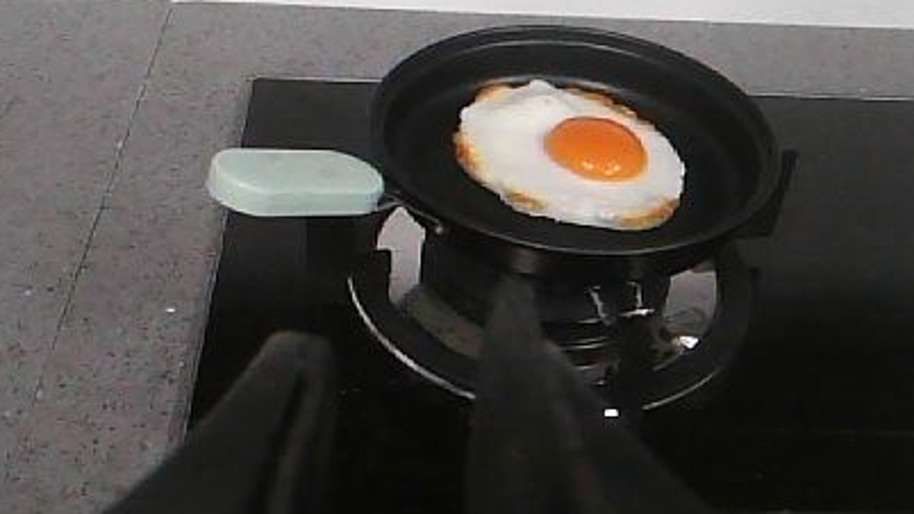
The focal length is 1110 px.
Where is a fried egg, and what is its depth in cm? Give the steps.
Pixel: (564, 153)
Endpoints: (458, 130), (682, 180)
Size in the image = √((682 − 458)² + (180 − 130)²) = 230 px
Real size ≈ 9.3 cm
Distance from the camera = focal length × real size / size in the image = 1110 × 9.3 / 230 = 44.9 cm
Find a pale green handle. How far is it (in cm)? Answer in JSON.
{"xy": [251, 180], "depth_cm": 35.6}
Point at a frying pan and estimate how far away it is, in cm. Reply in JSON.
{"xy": [717, 128], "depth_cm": 46.8}
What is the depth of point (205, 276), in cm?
49.5
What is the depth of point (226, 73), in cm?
63.9
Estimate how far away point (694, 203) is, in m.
0.436
